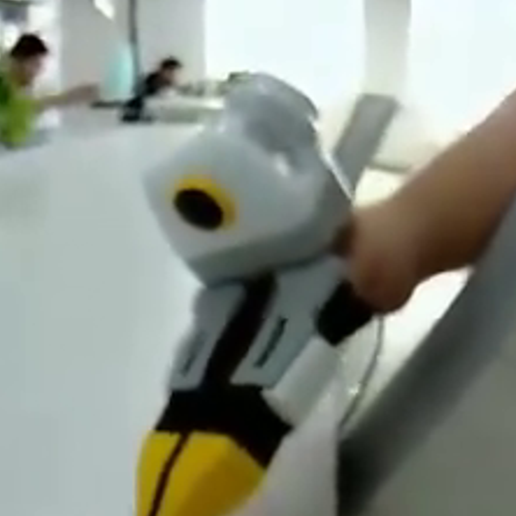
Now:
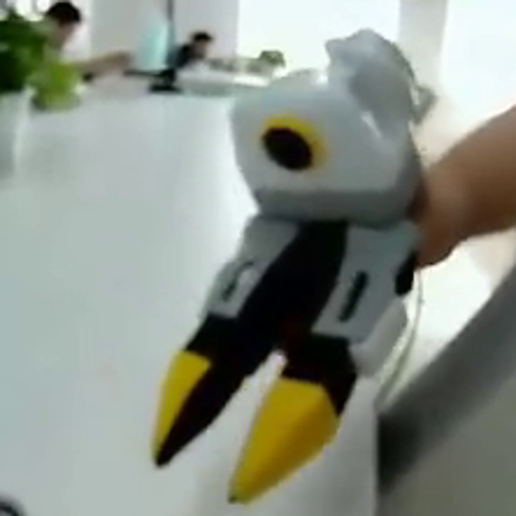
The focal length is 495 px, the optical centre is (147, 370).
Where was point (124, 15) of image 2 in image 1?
[90, 46]
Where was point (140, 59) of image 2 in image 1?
[107, 90]
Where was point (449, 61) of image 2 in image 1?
[416, 70]
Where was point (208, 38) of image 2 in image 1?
[175, 64]
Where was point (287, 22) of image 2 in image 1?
[252, 42]
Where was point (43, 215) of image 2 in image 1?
[8, 254]
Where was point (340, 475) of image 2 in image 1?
[298, 499]
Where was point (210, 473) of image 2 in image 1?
hidden
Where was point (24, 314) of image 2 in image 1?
out of view
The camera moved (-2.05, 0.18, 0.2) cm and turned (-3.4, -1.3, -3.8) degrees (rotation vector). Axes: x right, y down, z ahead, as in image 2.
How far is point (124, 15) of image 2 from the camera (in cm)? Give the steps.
Match in image 1: (90, 46)
Lens distortion: too large to triangulate
Depth ≈ 430.6 cm
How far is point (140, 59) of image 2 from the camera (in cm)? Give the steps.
Match in image 1: (107, 90)
Lens distortion: too large to triangulate
Depth ≈ 180.3 cm
